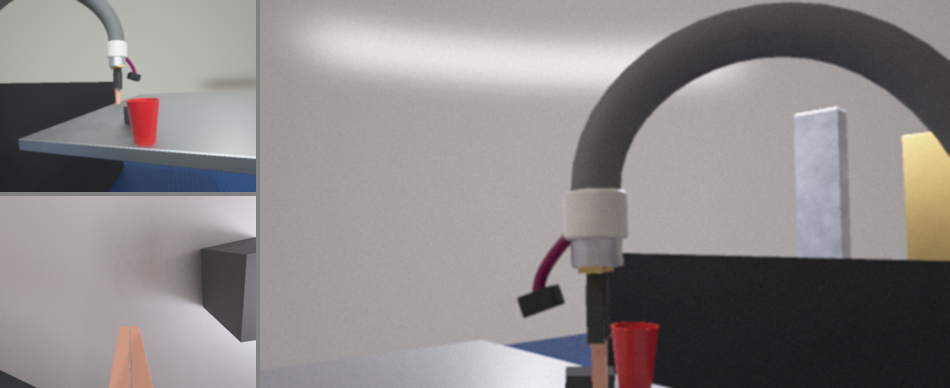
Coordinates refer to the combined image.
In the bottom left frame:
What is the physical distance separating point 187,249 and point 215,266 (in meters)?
0.030

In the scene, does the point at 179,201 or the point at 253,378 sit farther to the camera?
the point at 253,378

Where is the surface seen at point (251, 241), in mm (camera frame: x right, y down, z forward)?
(94, -39, 107)

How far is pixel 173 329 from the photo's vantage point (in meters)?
0.157

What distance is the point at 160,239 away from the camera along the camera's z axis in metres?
0.124

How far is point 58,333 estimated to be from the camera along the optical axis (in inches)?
6.39

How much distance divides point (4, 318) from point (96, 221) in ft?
0.485

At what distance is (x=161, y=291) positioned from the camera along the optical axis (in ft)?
0.464

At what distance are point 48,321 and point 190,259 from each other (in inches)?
6.39

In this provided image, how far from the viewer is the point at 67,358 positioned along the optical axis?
175mm

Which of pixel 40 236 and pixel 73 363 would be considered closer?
pixel 40 236

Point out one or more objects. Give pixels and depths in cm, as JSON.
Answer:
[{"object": "block", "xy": [231, 286], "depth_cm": 9.4}]

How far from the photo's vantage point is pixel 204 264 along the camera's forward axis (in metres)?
0.125

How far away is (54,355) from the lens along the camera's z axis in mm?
174

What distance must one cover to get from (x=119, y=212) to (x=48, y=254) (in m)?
0.075

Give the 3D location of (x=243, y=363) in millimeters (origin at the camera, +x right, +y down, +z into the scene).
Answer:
(141, 88, 171)

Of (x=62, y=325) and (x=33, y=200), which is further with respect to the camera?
(x=62, y=325)

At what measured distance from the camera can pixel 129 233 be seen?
4.86 inches
